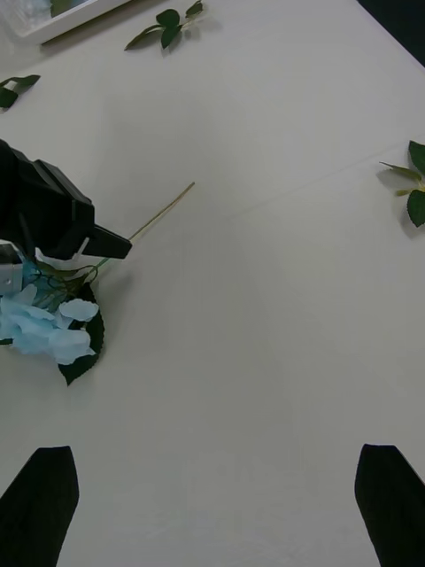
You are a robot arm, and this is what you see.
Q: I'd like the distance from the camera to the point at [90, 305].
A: around 346 mm
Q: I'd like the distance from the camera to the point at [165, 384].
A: around 362 mm
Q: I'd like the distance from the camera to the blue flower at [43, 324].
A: around 336 mm
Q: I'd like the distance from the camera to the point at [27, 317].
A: around 330 mm
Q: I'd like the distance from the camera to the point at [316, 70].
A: around 475 mm
